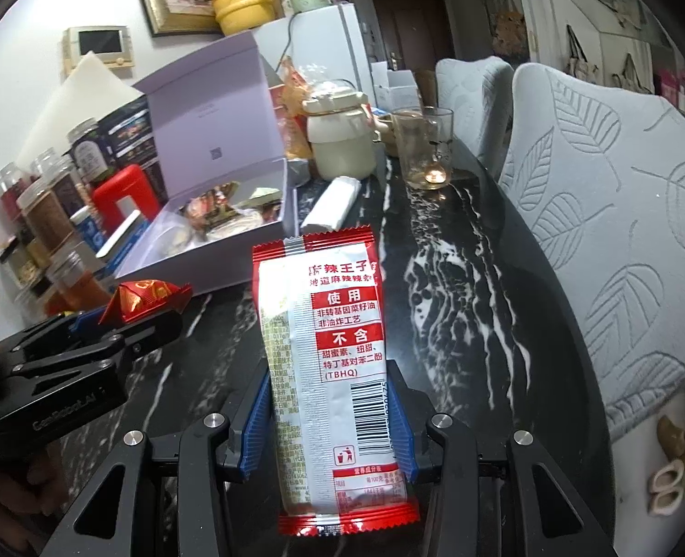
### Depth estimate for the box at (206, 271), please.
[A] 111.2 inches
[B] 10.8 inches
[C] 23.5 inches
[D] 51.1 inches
B

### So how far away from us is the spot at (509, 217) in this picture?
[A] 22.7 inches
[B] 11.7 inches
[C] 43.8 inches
B

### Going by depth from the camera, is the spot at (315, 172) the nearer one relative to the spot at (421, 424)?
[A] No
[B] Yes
A

